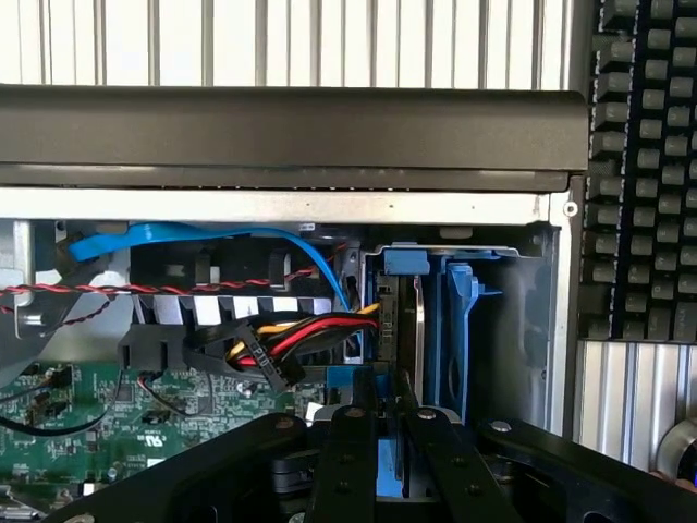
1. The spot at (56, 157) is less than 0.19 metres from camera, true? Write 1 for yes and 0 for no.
1
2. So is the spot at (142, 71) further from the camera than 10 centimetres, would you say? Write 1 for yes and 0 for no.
1
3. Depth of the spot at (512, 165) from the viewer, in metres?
0.144 metres
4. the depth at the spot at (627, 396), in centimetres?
33.0 centimetres
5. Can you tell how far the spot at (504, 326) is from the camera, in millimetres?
202 millimetres
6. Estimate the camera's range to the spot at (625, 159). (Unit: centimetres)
28.6 centimetres
